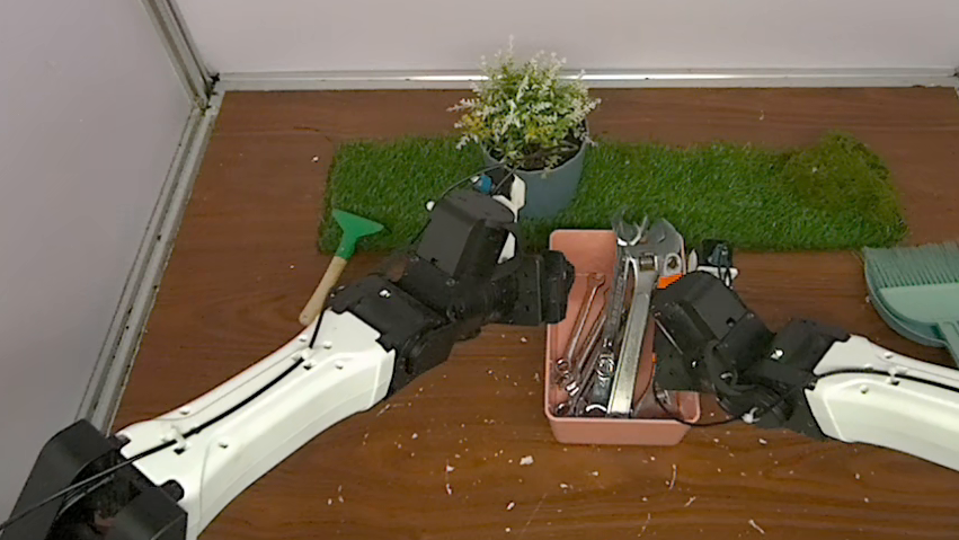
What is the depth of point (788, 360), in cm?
62.1
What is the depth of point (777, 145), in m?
1.117
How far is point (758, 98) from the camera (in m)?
1.223
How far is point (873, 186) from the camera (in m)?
1.049
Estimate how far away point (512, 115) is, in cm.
92.1
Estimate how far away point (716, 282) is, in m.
0.675
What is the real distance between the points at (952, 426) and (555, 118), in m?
0.533
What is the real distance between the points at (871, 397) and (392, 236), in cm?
64.1
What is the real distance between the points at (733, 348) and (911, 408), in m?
0.152
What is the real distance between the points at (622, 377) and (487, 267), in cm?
30.4
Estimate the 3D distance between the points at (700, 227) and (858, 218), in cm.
20.7
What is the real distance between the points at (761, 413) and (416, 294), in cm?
27.9
